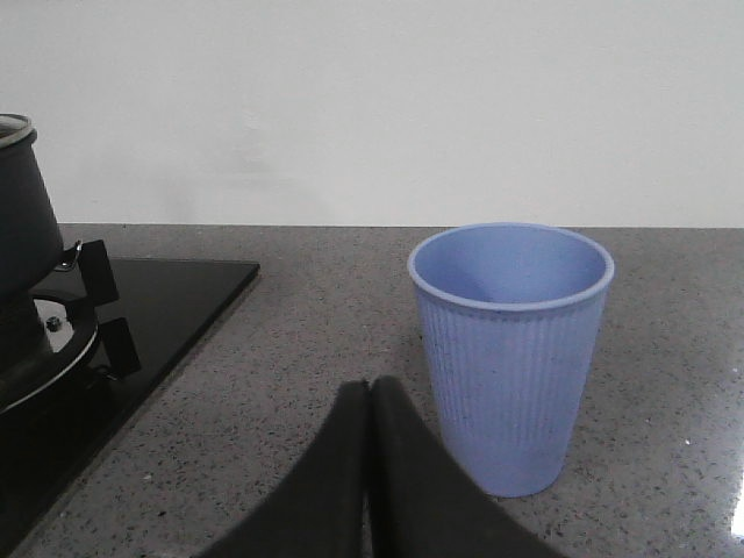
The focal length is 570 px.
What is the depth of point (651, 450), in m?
0.280
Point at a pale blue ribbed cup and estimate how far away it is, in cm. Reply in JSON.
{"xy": [509, 293], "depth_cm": 28.2}
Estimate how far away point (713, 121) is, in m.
0.474
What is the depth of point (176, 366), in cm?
37.5
